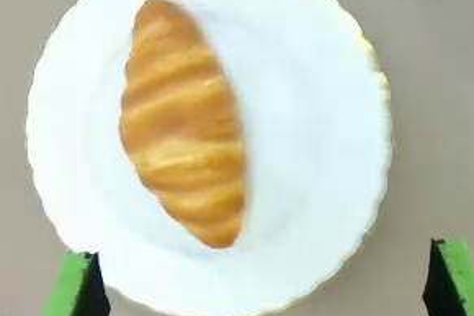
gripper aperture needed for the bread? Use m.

It's about 0.067 m across.

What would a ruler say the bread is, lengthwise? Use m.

About 0.136 m.

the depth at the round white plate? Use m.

The depth is 0.333 m.

